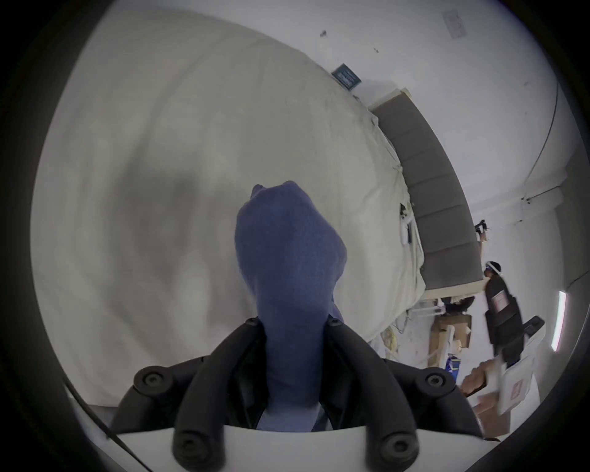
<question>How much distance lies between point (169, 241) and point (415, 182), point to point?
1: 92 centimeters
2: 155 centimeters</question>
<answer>1: 92 centimeters</answer>
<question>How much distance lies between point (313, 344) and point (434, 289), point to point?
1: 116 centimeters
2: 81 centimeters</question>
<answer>2: 81 centimeters</answer>
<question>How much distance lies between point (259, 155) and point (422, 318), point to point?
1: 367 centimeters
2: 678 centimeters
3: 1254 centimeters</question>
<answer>1: 367 centimeters</answer>
